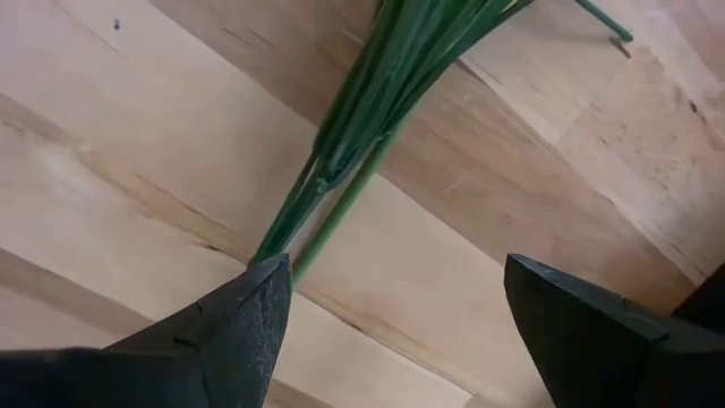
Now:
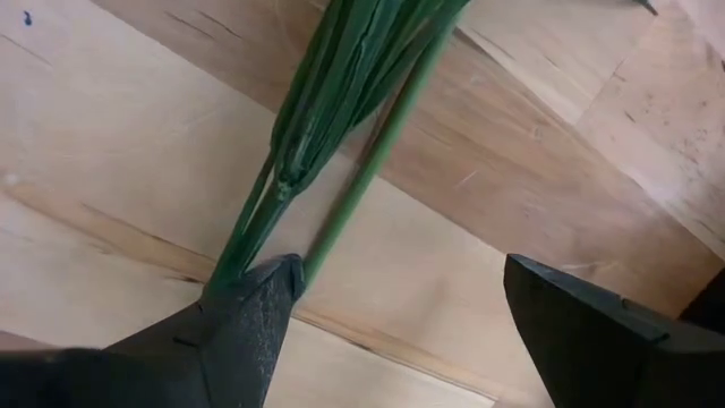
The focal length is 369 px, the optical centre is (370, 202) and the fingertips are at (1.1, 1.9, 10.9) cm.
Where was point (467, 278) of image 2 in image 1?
[453, 275]
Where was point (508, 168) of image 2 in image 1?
[493, 178]
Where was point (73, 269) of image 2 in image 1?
[119, 226]
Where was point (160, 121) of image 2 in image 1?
[209, 113]
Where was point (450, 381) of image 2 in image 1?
[433, 370]
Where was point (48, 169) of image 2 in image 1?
[113, 143]
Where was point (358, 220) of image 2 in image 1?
[359, 211]
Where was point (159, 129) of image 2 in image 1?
[207, 119]
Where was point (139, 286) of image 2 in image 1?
[170, 247]
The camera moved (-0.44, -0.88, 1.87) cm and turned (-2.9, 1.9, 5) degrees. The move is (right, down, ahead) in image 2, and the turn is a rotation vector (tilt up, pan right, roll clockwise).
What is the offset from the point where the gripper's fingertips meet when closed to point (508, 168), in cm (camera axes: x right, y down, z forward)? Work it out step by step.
Match in image 1: (493, 178)
Lens distortion: small
Without the rotation = (493, 178) rotated by (2.9, -1.9, -5) degrees = (477, 149)
Parallax in x = 477 - 508 = -31 px
Pixels from centre = 477 - 370 = 107 px
Depth = (focal length · move right - pixels from centre · move ahead) / parallax = (369 · (-0.44) - 107 · 1.87) / (-31) = (-162.36 - 200.09) / (-31) = -362.45 / (-31) = 11.7 cm
Right of the camera = (x - centre x) · depth / focal length = (508 - 370) · 11.7 / 369 = 4.4 cm
Down from the camera = (y - centre y) · depth / focal length = (168 - 202) · 11.7 / 369 = -1.1 cm
From the fingertips = (right, down, depth) - fingertips = (4.4, -1.1, 11.7) - (1.1, 1.9, 10.9) = (3.3, -3.0, 0.8) cm
Between the fingers? no
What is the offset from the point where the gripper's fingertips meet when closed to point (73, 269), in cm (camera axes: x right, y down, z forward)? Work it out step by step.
Match in image 1: (119, 226)
Lens distortion: small
Without the rotation = (119, 226) rotated by (2.9, -1.9, -5) degrees = (104, 230)
Parallax in y = 230 - 269 = -39 px
Pixels from centre = 230 - 202 = 28 px
Depth = (focal length · move down - pixels from centre · move ahead) / parallax = (369 · (-0.88) - 28 · 1.87) / (-39) = (-324.72 - 52.36) / (-39) = -377.08 / (-39) = 9.7 cm
Right of the camera = (x - centre x) · depth / focal length = (73 - 370) · 9.7 / 369 = -7.8 cm
Down from the camera = (y - centre y) · depth / focal length = (269 - 202) · 9.7 / 369 = 1.8 cm
From the fingertips = (right, down, depth) - fingertips = (-7.8, 1.8, 9.7) - (1.1, 1.9, 10.9) = (-8.9, -0.1, -1.2) cm
Between the fingers? no
